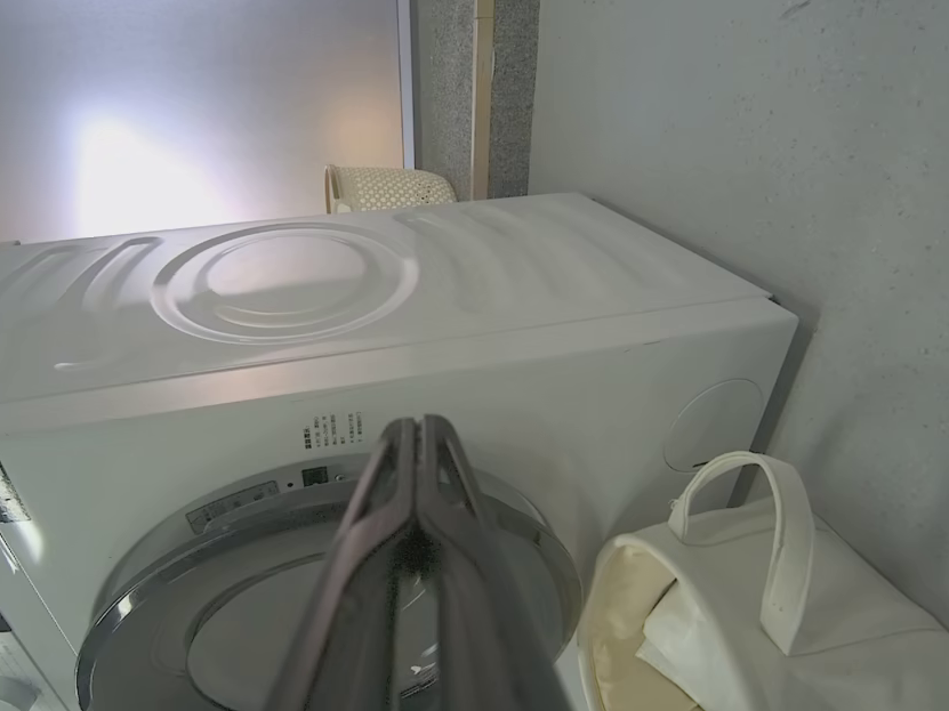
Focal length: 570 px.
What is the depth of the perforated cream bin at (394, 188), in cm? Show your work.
Real size ≈ 24.0 cm
Opposite edges: (324, 188), (452, 188)
Apparent size = 452 - 324 = 128 px
Depth = focal length * real size / apparent size = 570 * 24.0 / 128 = 106.9 cm
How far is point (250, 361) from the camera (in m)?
0.449
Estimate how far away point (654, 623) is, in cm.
63.6
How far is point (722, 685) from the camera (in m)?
0.397
